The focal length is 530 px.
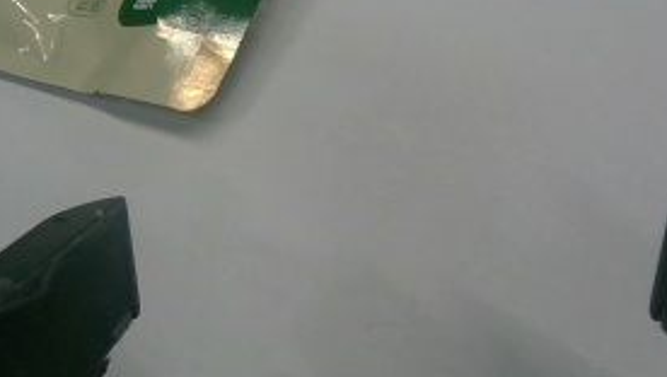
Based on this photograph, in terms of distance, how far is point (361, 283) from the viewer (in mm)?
141

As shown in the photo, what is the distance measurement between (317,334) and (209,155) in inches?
2.57

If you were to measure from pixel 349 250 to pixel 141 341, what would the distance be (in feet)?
0.19

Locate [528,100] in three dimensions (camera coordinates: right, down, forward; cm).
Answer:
(6.2, -2.8, 16.6)

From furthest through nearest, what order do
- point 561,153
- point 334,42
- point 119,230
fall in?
1. point 334,42
2. point 561,153
3. point 119,230

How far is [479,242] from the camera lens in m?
0.14

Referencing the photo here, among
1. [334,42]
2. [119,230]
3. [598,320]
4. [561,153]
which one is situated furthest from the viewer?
[334,42]

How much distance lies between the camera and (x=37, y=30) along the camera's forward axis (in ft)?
0.61

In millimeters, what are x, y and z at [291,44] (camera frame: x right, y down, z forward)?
(-15, -50, 184)

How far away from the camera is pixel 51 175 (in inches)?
6.46

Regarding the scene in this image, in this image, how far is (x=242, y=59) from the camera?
0.18m

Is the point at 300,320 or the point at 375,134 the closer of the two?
the point at 300,320

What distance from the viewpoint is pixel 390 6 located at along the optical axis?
0.625 feet

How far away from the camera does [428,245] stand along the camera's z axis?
145 millimetres

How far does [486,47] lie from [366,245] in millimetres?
84

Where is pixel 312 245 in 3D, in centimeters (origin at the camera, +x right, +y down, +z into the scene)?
(-0.6, 1.6, 14.7)

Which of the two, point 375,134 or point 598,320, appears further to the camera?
point 375,134

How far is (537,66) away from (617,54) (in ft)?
0.09

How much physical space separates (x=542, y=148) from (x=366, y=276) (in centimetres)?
6.7

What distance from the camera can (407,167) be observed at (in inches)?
6.18

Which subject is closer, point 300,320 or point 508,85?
point 300,320

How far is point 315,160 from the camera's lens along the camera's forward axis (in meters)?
0.16

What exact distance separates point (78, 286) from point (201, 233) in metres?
0.08
